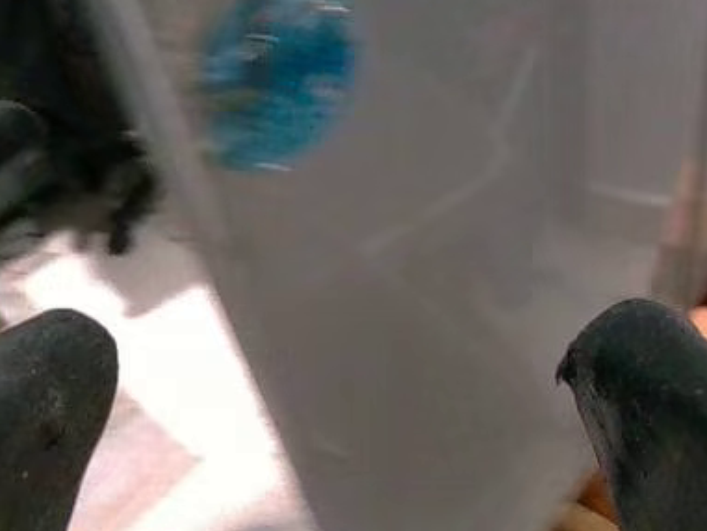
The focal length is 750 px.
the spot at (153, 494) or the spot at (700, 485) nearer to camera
the spot at (700, 485)

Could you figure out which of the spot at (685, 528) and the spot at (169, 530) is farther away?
the spot at (169, 530)

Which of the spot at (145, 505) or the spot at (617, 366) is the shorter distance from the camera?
the spot at (617, 366)

